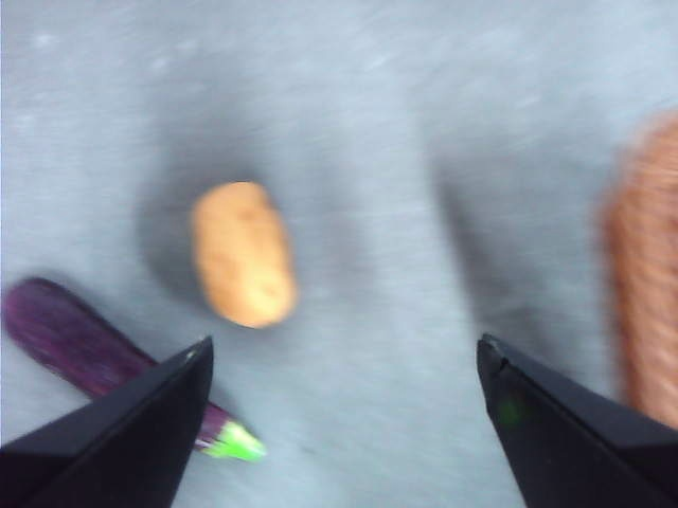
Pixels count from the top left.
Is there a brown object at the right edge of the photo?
Yes

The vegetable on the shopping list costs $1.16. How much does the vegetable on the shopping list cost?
$1.16

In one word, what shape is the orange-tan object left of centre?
Oval

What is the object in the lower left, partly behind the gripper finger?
A purple eggplant

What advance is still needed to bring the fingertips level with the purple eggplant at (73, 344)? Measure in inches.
about 4.8 in

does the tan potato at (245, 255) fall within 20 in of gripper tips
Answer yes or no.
yes

